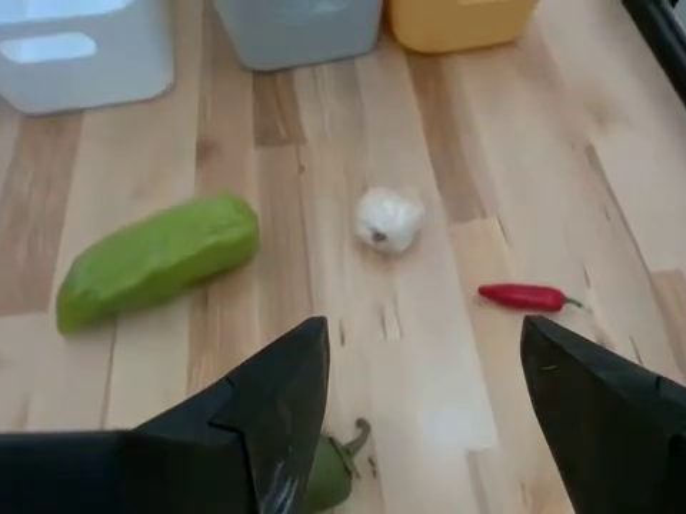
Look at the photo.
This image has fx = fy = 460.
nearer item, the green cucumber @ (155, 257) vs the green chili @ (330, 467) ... The green chili
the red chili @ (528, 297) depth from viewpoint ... 11.4 in
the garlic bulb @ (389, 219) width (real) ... 1.7 in
